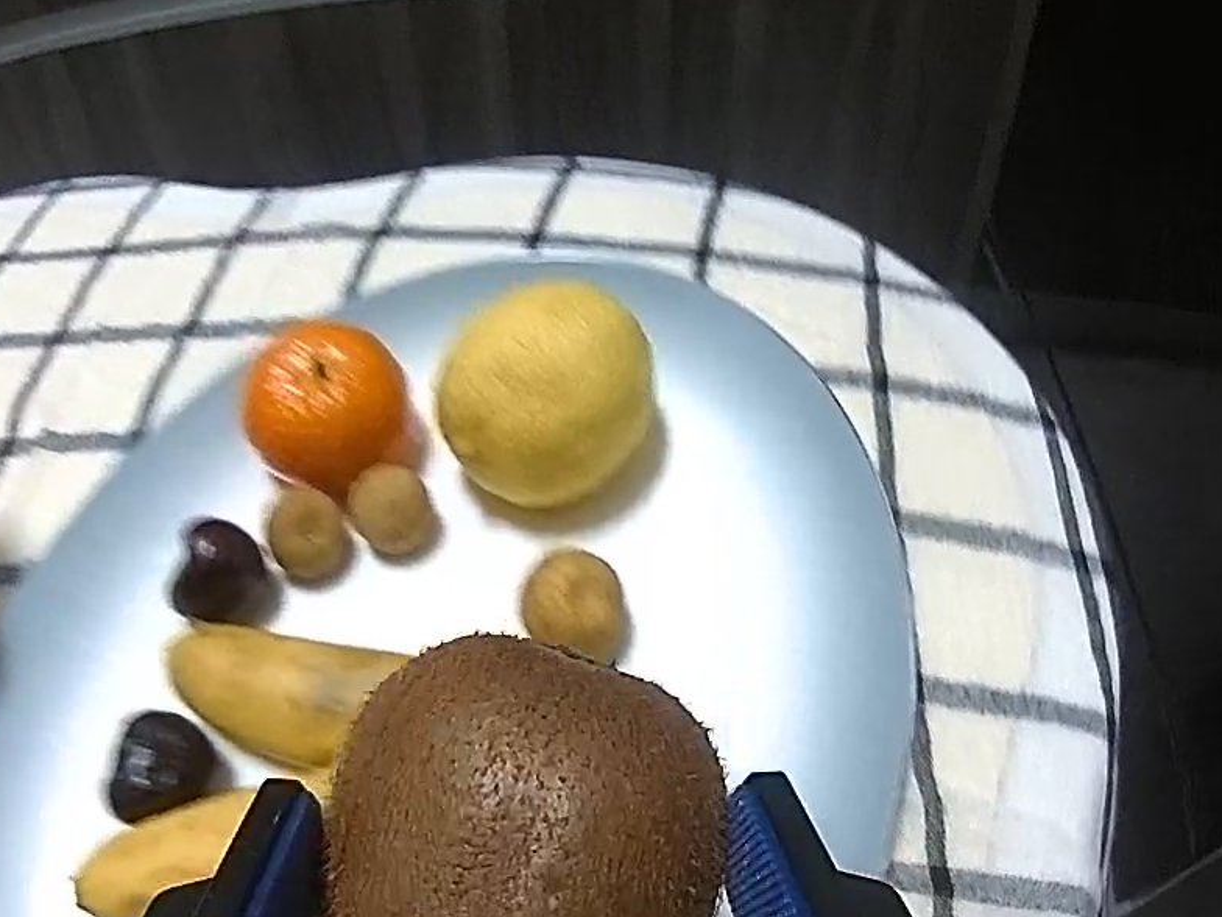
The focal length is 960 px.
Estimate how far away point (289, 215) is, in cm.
37.0
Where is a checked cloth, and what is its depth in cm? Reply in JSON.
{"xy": [35, 326], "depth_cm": 34.8}
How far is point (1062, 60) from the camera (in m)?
0.58
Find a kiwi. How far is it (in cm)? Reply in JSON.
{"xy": [527, 805], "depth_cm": 10.1}
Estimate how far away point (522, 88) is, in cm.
76.8
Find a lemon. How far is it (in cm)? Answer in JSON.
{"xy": [546, 390], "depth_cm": 23.1}
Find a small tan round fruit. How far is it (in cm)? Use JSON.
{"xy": [571, 607], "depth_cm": 22.2}
